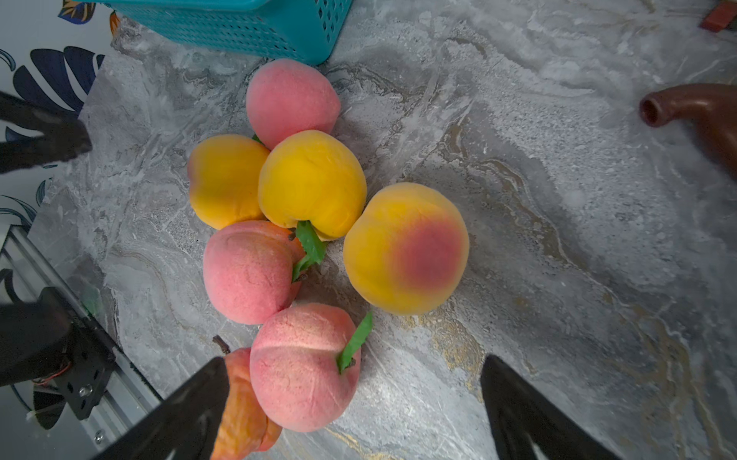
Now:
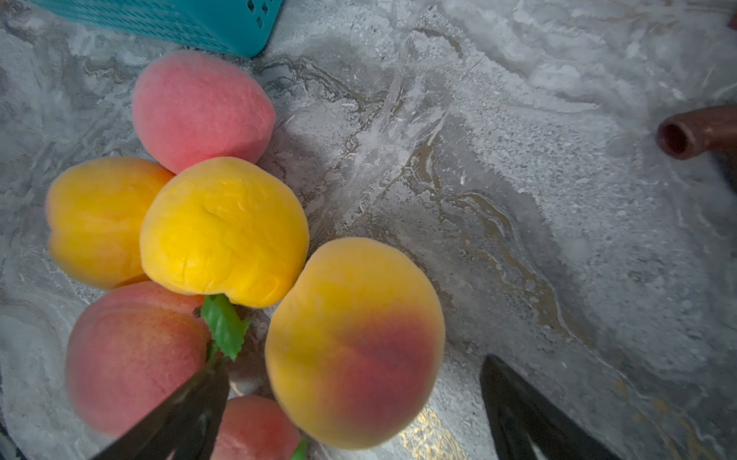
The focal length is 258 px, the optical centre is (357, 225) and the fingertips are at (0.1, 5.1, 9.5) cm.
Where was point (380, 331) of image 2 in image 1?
[426, 228]
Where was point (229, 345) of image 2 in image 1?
[316, 254]
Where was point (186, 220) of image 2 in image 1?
[295, 165]
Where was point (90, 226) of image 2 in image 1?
[219, 178]
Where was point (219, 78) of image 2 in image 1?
[308, 77]
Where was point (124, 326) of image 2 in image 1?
[244, 241]
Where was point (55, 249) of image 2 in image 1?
[193, 196]
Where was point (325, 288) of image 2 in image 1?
[389, 203]
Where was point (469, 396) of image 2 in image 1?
[488, 310]
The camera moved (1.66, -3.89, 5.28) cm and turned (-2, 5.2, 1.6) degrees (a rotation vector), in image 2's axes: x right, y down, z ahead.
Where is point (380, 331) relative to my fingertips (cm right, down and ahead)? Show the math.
In image 1: (426, 228)
Lens distortion: small
With the camera's turn undone = (426, 228) rotated by (2, -5.2, -1.6) degrees = (401, 217)
Parallax in y = 217 - 331 = -114 px
Pixels from centre = 217 - 225 = -8 px
Depth = (focal length × move down - pixels from centre × move ahead) / parallax = (258 × (-3.89) - (-8) × 5.28) / (-114) = (-1003.62 - (-42.24)) / (-114) = -961.38 / (-114) = 8.4 cm
Right of the camera ≈ 0.7 cm
Down from the camera ≈ 3.2 cm
From the fingertips = (right, down, depth) - fingertips = (0.7, 3.2, 8.4) - (0.1, 5.1, 9.5) = (0.6, -1.9, -1.1) cm
Between the fingers? no
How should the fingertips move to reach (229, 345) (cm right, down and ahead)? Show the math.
In image 1: (316, 254)
Lens distortion: small
With the camera's turn undone = (316, 254) rotated by (2, -5.2, -1.6) degrees = (292, 247)
Parallax in y = 247 - 345 = -98 px
Pixels from centre = 247 - 225 = 22 px
Depth = (focal length × move down - pixels from centre × move ahead) / parallax = (258 × (-3.89) - 22 × 5.28) / (-98) = (-1003.62 - 116.16) / (-98) = -1119.78 / (-98) = 11.4 cm
Right of the camera ≈ -5.6 cm
Down from the camera ≈ 5.0 cm
From the fingertips = (right, down, depth) - fingertips = (-5.6, 5.0, 11.4) - (0.1, 5.1, 9.5) = (-5.7, -0.1, 1.9) cm
Between the fingers? no
